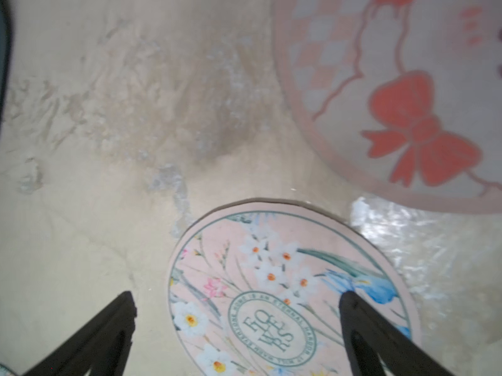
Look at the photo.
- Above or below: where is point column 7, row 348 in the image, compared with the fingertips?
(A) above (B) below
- (B) below
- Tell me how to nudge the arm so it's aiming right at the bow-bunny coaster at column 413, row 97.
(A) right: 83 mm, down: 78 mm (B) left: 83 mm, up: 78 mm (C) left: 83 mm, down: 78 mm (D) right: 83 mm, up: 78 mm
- (D) right: 83 mm, up: 78 mm
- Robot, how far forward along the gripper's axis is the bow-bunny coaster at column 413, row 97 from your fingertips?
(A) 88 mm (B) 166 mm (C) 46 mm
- (C) 46 mm
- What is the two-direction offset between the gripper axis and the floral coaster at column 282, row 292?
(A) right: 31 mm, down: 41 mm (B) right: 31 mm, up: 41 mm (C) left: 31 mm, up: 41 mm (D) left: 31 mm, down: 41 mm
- (A) right: 31 mm, down: 41 mm
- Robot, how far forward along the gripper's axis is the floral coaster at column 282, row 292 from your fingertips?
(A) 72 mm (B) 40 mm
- (B) 40 mm
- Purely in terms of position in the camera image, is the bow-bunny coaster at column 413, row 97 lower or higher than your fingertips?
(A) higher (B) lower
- (A) higher
